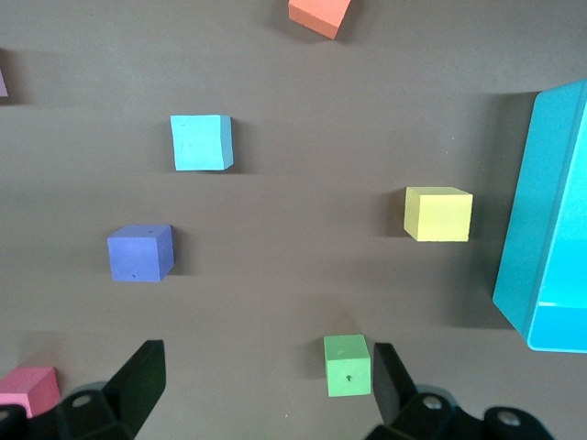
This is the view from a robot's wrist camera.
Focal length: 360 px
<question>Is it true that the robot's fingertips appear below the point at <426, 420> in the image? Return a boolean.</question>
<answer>False.</answer>
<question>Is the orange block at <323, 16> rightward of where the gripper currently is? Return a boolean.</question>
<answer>true</answer>
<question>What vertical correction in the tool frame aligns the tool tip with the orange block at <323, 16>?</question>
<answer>It's 25.2 centimetres up.</answer>
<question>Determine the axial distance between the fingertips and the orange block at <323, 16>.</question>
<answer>24.1 centimetres ahead.</answer>
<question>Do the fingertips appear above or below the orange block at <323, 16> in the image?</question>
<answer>In the image, the fingertips are below the orange block at <323, 16>.</answer>
